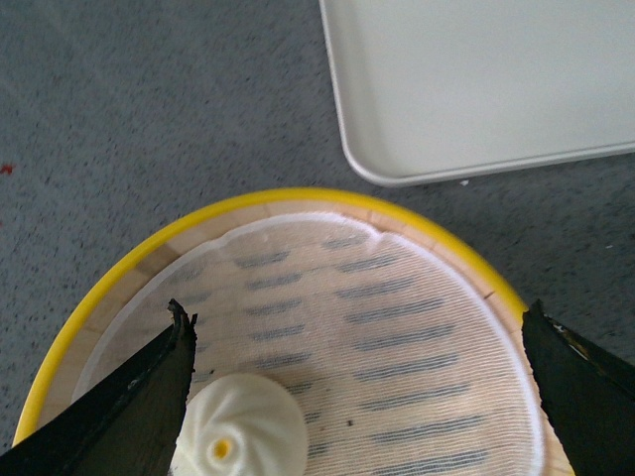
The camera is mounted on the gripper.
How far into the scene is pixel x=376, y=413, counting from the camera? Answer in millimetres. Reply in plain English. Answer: Roughly 182 millimetres.
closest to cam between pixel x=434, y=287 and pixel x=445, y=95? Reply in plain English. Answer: Going with pixel x=434, y=287.
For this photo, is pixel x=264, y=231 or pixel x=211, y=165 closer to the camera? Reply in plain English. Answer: Pixel x=264, y=231, by the look of it.
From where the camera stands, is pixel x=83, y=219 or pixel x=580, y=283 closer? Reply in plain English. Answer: Pretty sure it's pixel x=580, y=283.
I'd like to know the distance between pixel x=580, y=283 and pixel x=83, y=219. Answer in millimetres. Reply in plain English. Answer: Straight line: 316 millimetres.
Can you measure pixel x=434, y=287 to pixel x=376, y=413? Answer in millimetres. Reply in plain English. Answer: Close to 64 millimetres.
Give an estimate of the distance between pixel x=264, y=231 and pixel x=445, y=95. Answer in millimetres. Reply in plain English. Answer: About 173 millimetres apart.
